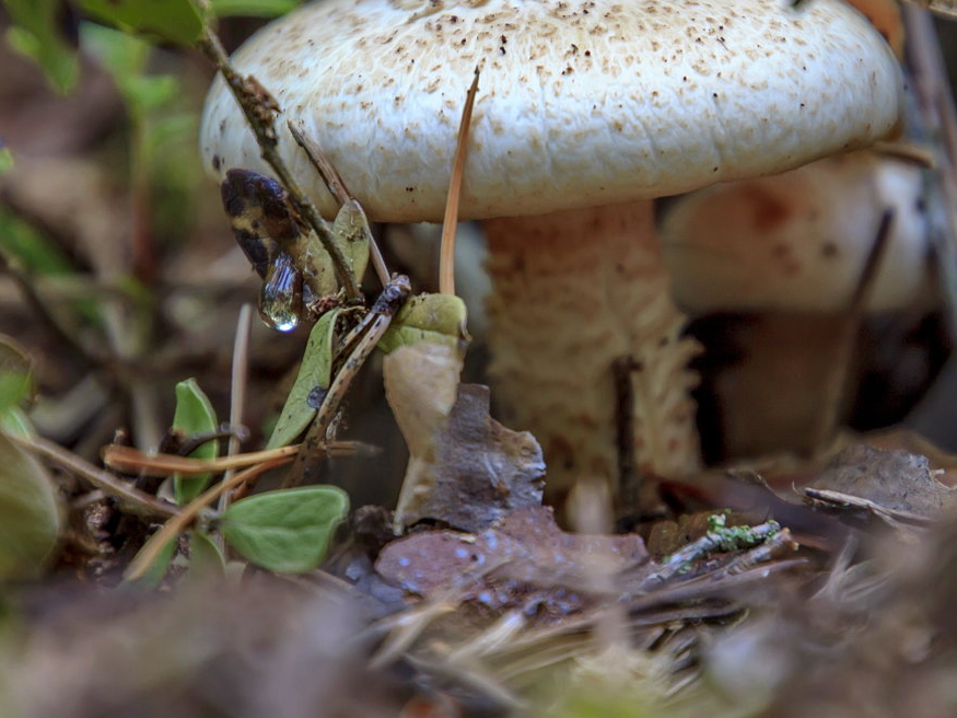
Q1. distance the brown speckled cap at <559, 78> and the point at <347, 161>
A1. About 2.6 centimeters

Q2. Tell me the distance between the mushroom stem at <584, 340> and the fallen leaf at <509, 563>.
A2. About 4.9 centimeters

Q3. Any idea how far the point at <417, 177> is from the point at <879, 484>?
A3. About 6.2 centimeters

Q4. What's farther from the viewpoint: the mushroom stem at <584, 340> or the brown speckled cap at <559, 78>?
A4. The mushroom stem

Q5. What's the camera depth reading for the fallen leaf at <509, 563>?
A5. About 16.8 centimeters

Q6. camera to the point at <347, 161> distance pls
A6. About 18.0 centimeters

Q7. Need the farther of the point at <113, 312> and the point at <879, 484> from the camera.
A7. The point at <113, 312>

